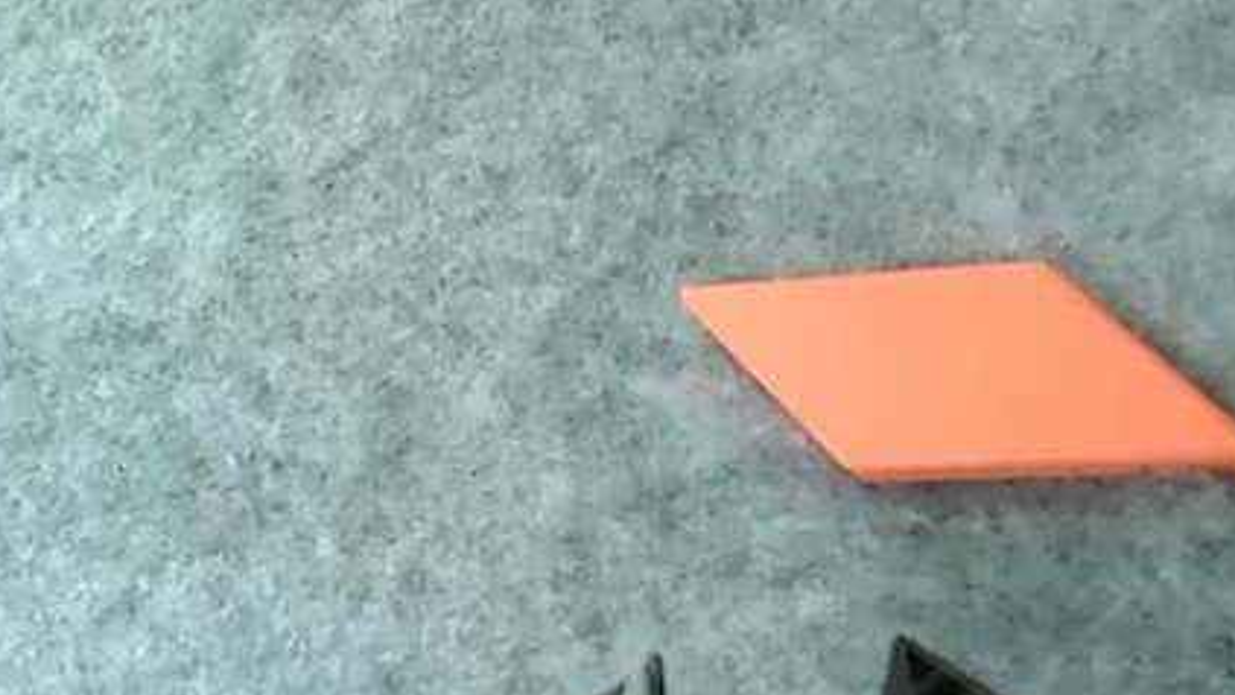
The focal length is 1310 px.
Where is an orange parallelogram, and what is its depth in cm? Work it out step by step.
Position in the image: (973, 375)
Edge pixels: (972, 264), (978, 480)
Size in pixels = sqrt((978 - 972)**2 + (480 - 264)**2) = 216 px
Real size ~ 2.5 cm
Distance from the camera = focal length * real size / size in pixels = 1310 * 2.5 / 216 = 15.2 cm
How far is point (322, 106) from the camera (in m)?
0.20
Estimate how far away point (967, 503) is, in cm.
15.4
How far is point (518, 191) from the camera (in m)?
0.18
